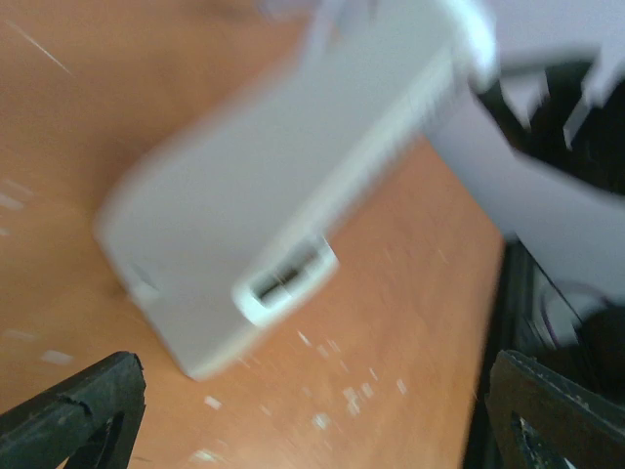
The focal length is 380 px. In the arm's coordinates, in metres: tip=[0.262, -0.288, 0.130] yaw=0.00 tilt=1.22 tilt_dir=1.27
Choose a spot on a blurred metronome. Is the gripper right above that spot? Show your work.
Blurred metronome: at (272, 194)
Where the gripper would land: (138, 450)
Error right in the picture ~ -0.006 m (as if seen from straight overhead; perspective puts the point's pixel right of the landing spot)
Error up in the picture ~ 0.074 m
Picture right, in the arm's axes = (cos(yaw), sin(yaw)) = (cos(0.00), sin(0.00)) = (1.000, 0.000)
Picture up, in the arm's axes = (-sin(yaw), cos(yaw)) = (0.000, 1.000)
Move = error right * picture right + error up * picture up = -0.006 * (1.000, 0.000) + 0.074 * (0.000, 1.000) = (-0.006, 0.074) m
Goal = tip + move = (0.262, -0.288) + (-0.006, 0.074) = (0.256, -0.214) m
Length of the move = sqrt((-0.006)**2 + 0.074**2) = 0.074 m
Lined up (within 0.02 m)? 0.074 >= 0.02, so no
